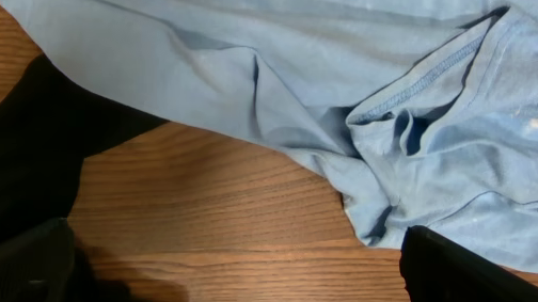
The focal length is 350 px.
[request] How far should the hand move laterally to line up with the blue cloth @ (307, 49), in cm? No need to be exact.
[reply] right 5
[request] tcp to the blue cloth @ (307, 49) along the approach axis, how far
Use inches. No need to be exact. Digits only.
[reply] 7
